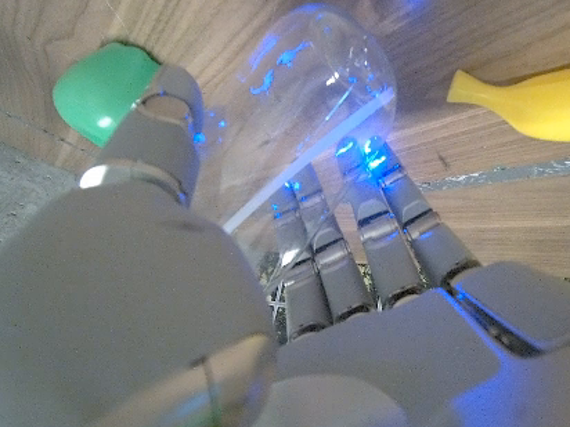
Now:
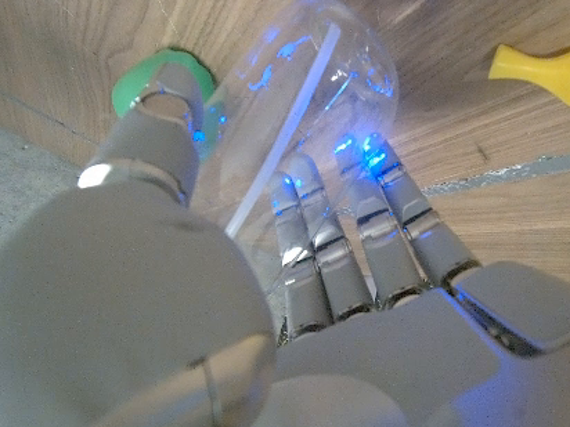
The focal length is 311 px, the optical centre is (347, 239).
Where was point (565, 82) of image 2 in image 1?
[515, 111]
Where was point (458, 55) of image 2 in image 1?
[419, 75]
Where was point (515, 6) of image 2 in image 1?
[471, 36]
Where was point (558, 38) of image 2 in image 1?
[510, 68]
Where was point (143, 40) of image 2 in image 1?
[86, 30]
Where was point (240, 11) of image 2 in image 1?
[195, 13]
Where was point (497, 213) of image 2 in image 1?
[457, 213]
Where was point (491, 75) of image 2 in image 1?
[449, 98]
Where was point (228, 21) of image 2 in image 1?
[183, 21]
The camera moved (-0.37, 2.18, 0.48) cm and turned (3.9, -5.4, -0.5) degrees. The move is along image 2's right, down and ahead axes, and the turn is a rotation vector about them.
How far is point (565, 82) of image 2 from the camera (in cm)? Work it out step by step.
Match in image 1: (515, 111)
Lens distortion: small, but non-square pixels can throw off triangulation
Depth by eye ≈ 15.8 cm
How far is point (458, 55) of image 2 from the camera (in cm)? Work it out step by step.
Match in image 1: (419, 75)
Lens distortion: small, but non-square pixels can throw off triangulation
Depth by eye ≈ 18.5 cm
